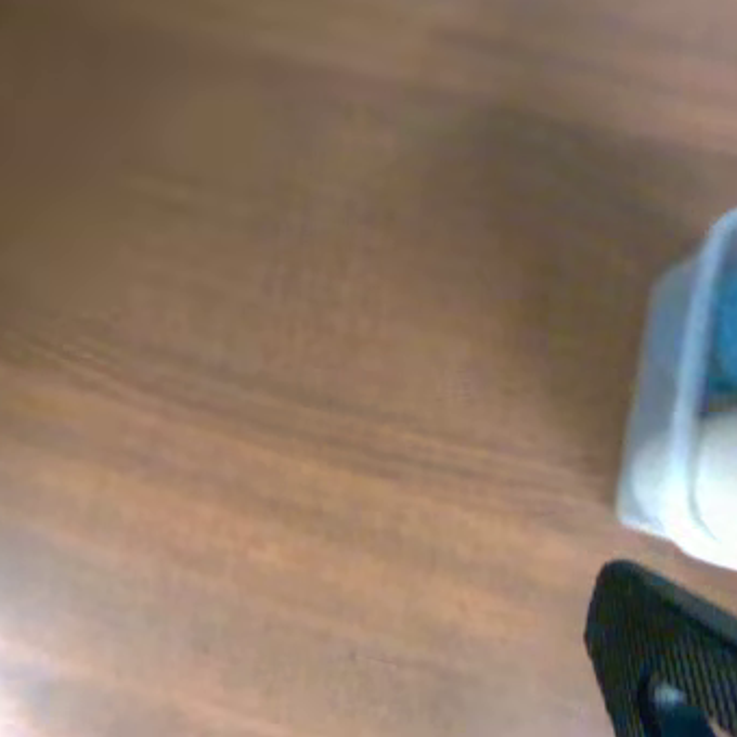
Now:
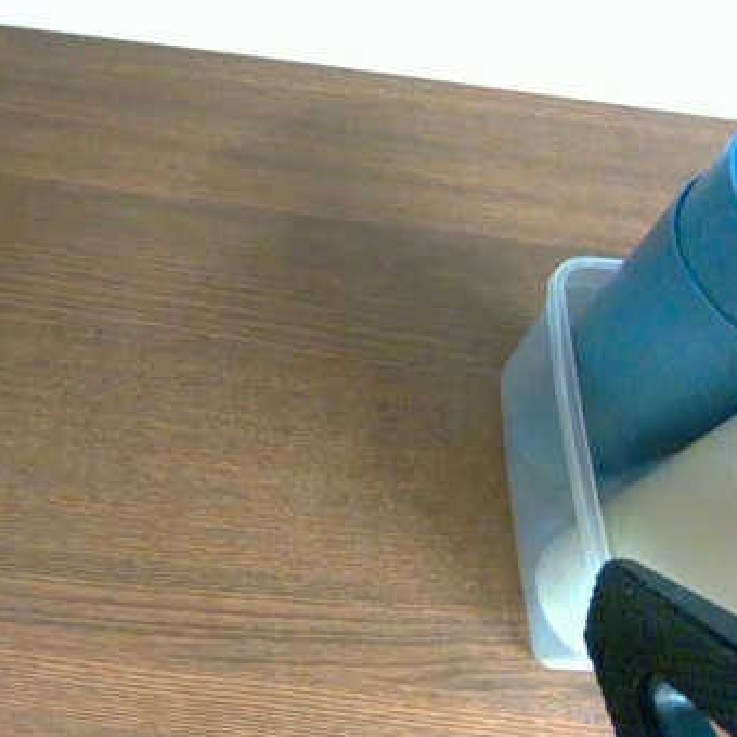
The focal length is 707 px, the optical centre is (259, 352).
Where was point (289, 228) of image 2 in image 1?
[483, 115]
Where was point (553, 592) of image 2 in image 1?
[643, 475]
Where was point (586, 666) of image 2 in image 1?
[657, 530]
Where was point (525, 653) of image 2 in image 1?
[609, 510]
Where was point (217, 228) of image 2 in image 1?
[417, 109]
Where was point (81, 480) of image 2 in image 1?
[280, 321]
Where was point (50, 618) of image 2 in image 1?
[250, 420]
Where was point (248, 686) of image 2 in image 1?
[387, 492]
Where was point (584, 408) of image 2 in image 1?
[711, 337]
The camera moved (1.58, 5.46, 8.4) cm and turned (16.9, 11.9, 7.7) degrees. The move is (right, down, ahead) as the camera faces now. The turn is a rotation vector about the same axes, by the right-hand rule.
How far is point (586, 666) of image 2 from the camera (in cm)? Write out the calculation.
Match in image 1: (657, 530)
Lens distortion: small
Corrected for the turn = (657, 530) rotated by (-16.9, -11.9, -7.7) degrees = (547, 697)
Parallax in x = 547 - 586 = -39 px
Pixels from centre = 547 - 259 = 288 px
Depth = (focal length * move right - pixels from centre * move ahead) / parallax = (707 * 1.58 - 288 * 8.4) / (-39) = (1117.06 - 2419.2) / (-39) = -1302.14 / (-39) = 33.4 cm
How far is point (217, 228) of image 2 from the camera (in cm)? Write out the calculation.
Match in image 1: (417, 109)
Lens distortion: small
Corrected for the turn = (417, 109) rotated by (-16.9, -11.9, -7.7) degrees = (245, 321)
Parallax in y = 321 - 228 = 93 px
Pixels from centre = 321 - 352 = -31 px
Depth = (focal length * move down - pixels from centre * move ahead) / parallax = (707 * 5.46 - (-31) * 8.4) / 93 = (3860.22 - (-260.4)) / 93 = 4120.62 / 93 = 44.3 cm
